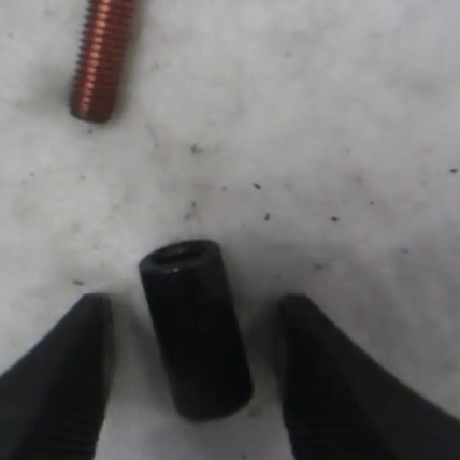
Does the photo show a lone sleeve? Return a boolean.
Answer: True
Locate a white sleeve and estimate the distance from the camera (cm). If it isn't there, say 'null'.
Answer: null
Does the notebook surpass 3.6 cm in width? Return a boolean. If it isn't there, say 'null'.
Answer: null
